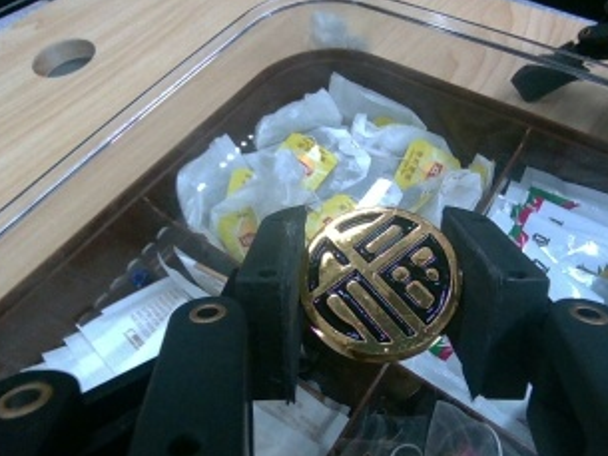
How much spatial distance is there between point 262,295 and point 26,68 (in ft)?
1.248

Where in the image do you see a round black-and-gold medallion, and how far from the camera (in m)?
(381, 283), 0.094 m

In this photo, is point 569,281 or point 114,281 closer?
point 569,281

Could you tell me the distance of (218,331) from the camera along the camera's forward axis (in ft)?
0.223

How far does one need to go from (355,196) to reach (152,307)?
4.25 inches

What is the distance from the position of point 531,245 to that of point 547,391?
0.331 ft

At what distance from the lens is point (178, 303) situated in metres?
0.200

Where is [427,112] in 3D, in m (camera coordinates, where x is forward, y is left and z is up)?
(0.218, -0.064, 0.059)

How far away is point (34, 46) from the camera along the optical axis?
375 millimetres

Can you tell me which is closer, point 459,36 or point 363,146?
point 363,146

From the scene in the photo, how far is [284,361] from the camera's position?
0.078 metres

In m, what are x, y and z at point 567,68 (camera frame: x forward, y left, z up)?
(0.256, -0.163, 0.099)

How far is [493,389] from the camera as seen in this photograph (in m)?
0.078

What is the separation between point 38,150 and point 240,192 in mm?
188

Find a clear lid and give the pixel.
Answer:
[110, 148]

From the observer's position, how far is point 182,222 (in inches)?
7.40

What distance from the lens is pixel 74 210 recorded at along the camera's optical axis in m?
0.269

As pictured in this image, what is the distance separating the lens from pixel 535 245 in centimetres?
15.6

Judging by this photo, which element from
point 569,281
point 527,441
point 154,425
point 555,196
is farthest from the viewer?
point 555,196
